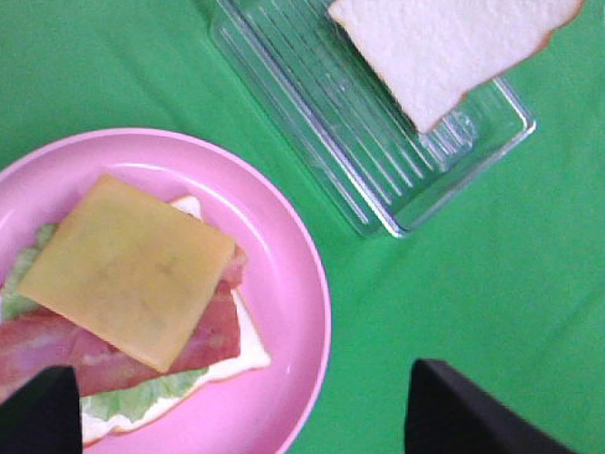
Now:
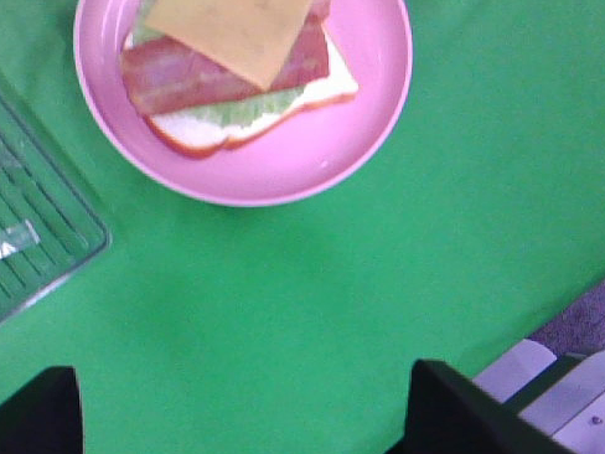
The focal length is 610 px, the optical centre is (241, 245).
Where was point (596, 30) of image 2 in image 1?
[510, 284]
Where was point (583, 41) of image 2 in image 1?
[497, 296]
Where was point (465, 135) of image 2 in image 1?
[383, 403]
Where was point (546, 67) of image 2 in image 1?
[462, 324]
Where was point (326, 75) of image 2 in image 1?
[236, 354]
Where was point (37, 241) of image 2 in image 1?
out of view
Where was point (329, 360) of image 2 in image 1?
out of view
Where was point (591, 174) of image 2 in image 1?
hidden
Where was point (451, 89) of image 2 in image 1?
[369, 350]
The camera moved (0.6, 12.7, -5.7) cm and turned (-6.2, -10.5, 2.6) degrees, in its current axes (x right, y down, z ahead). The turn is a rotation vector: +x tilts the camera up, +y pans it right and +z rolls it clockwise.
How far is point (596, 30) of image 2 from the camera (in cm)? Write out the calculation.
In image 1: (510, 284)
Lens distortion: small
Corrected for the turn = (510, 284) rotated by (6.2, 10.5, -2.6) degrees = (657, 202)
Shift in y = 202 − 30 = 172 px
Pixels from centre = 202 − 245 = -43 px
Depth = (focal length × move down − pixels from centre × move ahead) ÷ shift = (610 × 12.7 − (-43) × (-5.7)) ÷ 172 = (7747 − 245.1) ÷ 172 = 7501.9 ÷ 172 = 43.6 cm
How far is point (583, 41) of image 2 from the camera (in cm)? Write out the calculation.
In image 1: (497, 296)
Lens distortion: small
Corrected for the turn = (497, 296) rotated by (6.2, 10.5, -2.6) degrees = (641, 216)
Shift in y = 216 − 41 = 175 px
Pixels from centre = 216 − 245 = -29 px
Depth = (focal length × move down − pixels from centre × move ahead) ÷ shift = (610 × 12.7 − (-29) × (-5.7)) ÷ 175 = (7747 − 165.3) ÷ 175 = 7581.7 ÷ 175 = 43.3 cm
